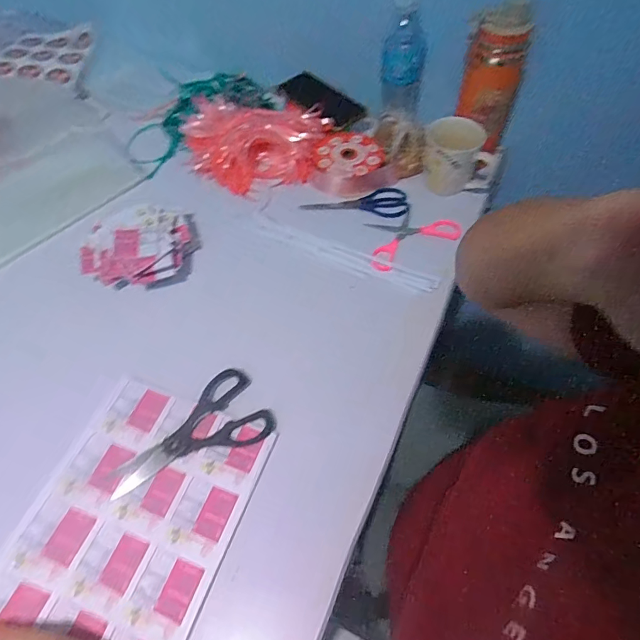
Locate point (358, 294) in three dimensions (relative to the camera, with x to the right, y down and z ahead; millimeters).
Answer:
(57, -37, 642)

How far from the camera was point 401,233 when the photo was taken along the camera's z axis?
0.667 metres

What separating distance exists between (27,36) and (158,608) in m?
1.138

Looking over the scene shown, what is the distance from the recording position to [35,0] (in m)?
0.912

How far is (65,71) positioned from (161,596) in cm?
95.0

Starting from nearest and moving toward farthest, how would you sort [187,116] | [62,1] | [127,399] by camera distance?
1. [127,399]
2. [187,116]
3. [62,1]

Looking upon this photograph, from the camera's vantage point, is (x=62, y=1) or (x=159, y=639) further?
(x=62, y=1)

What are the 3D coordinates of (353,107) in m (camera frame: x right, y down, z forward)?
(0.064, -0.407, 0.838)

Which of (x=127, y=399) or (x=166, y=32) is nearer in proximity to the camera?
(x=127, y=399)

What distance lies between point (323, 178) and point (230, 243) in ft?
0.600

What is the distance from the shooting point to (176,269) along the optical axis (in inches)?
23.48

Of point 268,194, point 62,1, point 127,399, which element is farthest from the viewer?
point 62,1

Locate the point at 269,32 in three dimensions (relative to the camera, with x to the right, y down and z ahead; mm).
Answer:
(-85, -481, 735)

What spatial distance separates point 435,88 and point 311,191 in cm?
27.1

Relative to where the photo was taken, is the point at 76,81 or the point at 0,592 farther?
the point at 76,81

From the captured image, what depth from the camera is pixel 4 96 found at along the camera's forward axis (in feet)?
2.579

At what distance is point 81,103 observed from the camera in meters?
0.824

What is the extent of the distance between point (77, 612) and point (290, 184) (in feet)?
2.043

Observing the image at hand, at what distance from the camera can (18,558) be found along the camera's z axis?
1.407 ft

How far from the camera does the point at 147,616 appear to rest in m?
0.413

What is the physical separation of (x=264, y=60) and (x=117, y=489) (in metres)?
0.754

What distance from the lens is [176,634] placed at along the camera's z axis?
0.401 metres

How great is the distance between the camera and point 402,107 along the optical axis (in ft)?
2.625
